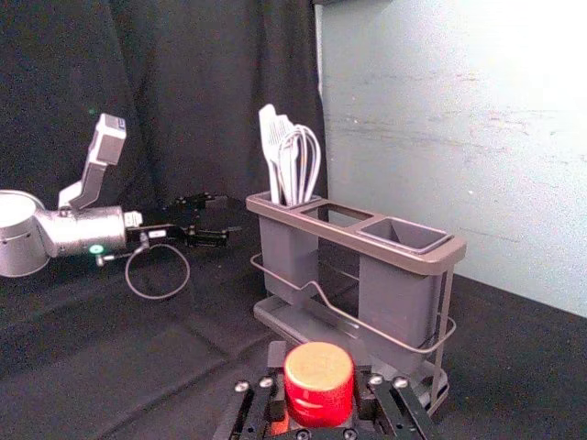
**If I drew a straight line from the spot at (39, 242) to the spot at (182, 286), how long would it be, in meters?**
Close to 0.189 meters.

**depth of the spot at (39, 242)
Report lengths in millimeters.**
Roughly 428 millimeters.

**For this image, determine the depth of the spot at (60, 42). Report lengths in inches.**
Around 27.7 inches.

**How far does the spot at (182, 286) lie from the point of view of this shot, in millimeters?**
That's 535 millimeters.

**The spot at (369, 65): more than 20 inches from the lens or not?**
Yep

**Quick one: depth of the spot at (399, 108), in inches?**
Roughly 33.8 inches.

